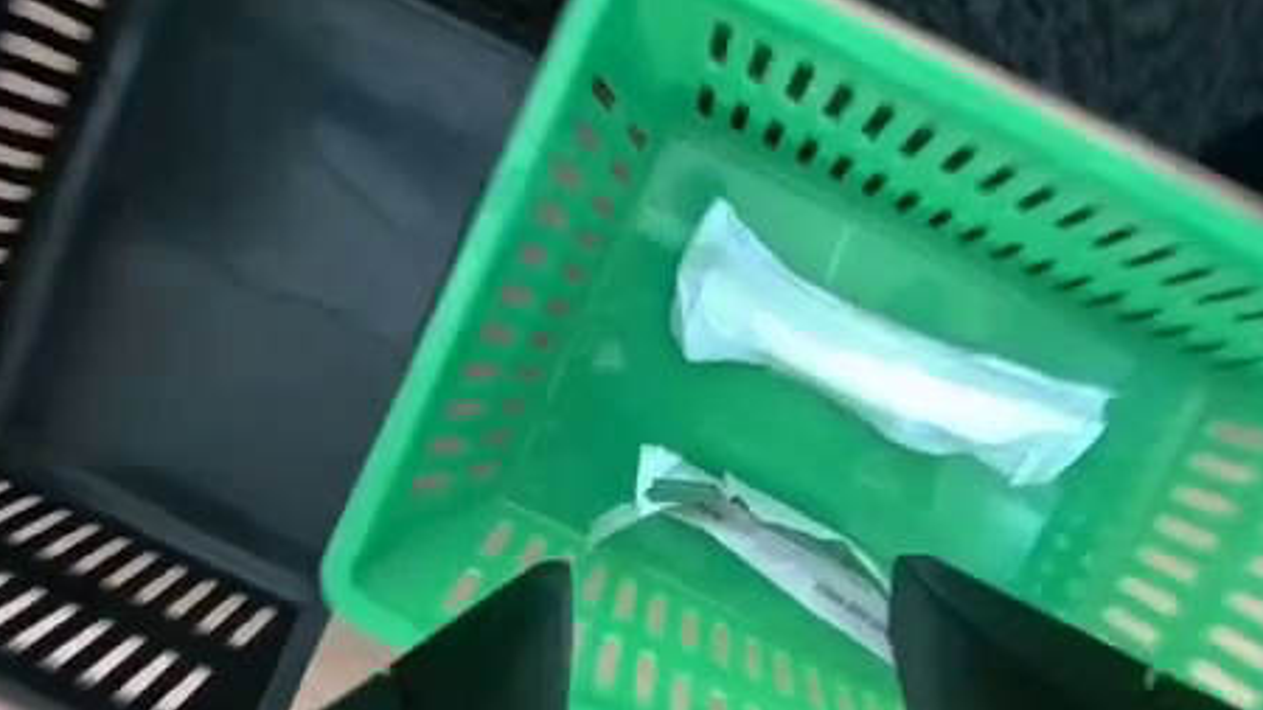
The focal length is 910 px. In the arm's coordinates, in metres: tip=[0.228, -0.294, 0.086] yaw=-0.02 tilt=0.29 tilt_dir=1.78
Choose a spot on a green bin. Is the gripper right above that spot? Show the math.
Green bin: pixel (585, 349)
Where the gripper would land: (723, 501)
Error right in the picture ~ -0.029 m
Error up in the picture ~ 0.030 m
Picture right, in the arm's axes = (cos(yaw), sin(yaw)) = (cos(-0.02), sin(-0.02)) = (1.000, -0.020)
Picture up, in the arm's axes = (-sin(yaw), cos(yaw)) = (0.020, 1.000)
Move = error right * picture right + error up * picture up = -0.029 * (1.000, -0.020) + 0.030 * (0.020, 1.000) = (-0.028, 0.031) m
Target = tip + move = (0.228, -0.294) + (-0.028, 0.031) = (0.200, -0.263) m
Distance to move = sqrt((-0.028)**2 + 0.031**2) = 0.042 m
Lined up (within 0.02 m)? 0.042 >= 0.02, so no
